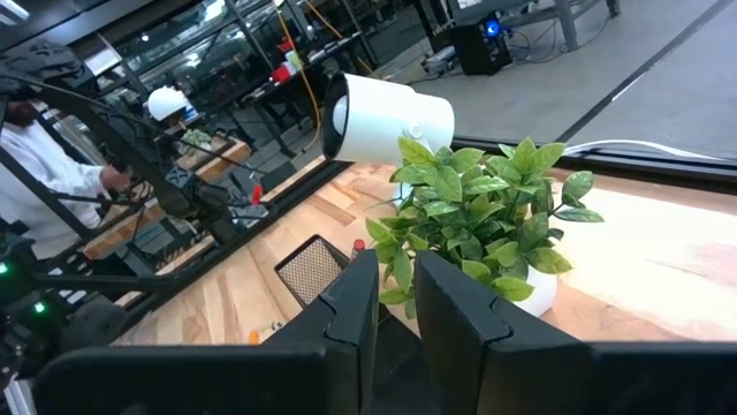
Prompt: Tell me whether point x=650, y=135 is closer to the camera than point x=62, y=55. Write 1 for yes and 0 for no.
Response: 0

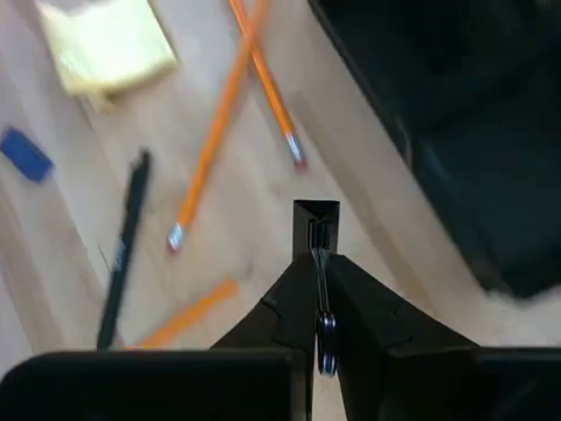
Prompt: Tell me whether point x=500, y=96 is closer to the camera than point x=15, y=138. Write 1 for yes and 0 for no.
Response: 1

